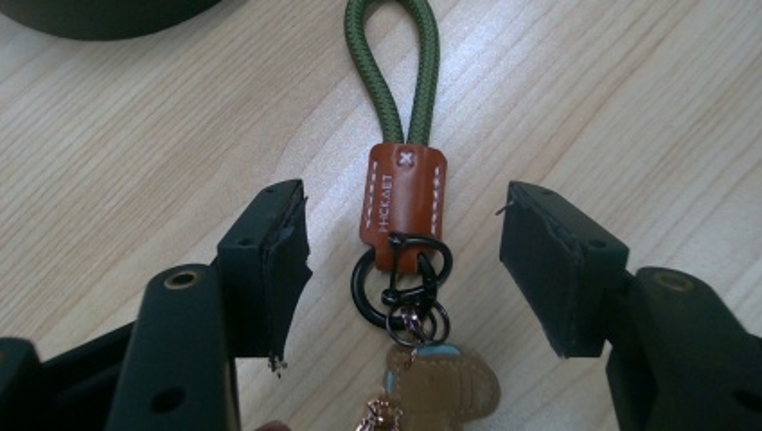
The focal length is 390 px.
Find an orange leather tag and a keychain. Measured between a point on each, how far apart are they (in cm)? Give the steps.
Orange leather tag: at (405, 166), depth ~ 12.5 cm
Keychain: at (441, 394), depth ~ 12.1 cm
Offset in the image plane ~ 7.2 cm
Depth offset = 12.5 - 12.1 = 0.4 cm
Straight-line distance = sqrt(offset in the image plane**2 + depth offset**2) = sqrt(7.2**2 + 0.4**2) = 7.2 cm
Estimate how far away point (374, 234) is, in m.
0.125
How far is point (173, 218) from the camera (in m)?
0.139
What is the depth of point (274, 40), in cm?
14.7
